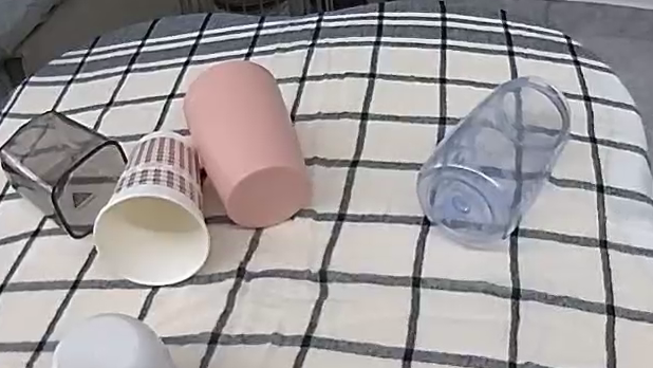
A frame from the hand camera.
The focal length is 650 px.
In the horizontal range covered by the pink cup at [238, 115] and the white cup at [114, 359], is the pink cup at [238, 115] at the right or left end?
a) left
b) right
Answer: b
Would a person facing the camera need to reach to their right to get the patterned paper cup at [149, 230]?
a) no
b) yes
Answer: b
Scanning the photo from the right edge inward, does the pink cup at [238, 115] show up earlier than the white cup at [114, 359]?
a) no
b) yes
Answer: b
